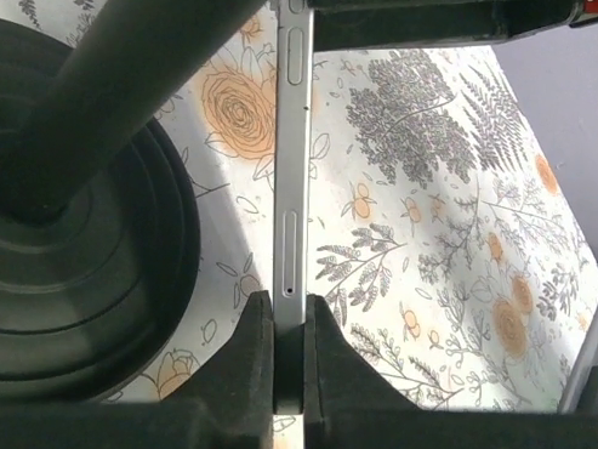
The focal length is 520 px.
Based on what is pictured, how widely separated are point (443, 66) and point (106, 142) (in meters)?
0.353

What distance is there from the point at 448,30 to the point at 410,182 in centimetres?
13.1

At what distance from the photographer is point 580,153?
22.08 inches

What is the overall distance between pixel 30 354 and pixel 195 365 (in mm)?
56

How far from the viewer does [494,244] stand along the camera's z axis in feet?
1.165

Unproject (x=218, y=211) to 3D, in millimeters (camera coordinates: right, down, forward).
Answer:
(-30, -5, 197)

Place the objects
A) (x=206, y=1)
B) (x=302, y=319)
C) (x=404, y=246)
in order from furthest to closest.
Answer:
1. (x=404, y=246)
2. (x=302, y=319)
3. (x=206, y=1)

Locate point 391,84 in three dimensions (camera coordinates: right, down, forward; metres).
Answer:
(0.058, -0.089, 0.333)

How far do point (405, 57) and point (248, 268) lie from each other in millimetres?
231

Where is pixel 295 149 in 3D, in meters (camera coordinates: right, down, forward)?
(-0.001, -0.016, 0.111)

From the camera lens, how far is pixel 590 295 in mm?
458

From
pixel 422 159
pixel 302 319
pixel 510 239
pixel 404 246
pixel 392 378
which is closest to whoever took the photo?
pixel 302 319

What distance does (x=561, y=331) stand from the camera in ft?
1.257

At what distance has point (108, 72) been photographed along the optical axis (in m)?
0.087

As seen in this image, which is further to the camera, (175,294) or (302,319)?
(175,294)

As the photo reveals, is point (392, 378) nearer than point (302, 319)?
No

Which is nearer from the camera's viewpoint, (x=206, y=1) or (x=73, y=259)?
(x=206, y=1)

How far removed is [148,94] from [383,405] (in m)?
0.063

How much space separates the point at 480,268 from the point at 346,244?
0.128 meters

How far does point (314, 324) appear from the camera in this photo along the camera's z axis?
0.382 feet

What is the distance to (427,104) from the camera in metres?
0.359

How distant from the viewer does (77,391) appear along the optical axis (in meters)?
0.128

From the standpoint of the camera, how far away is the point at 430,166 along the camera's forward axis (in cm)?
33.0
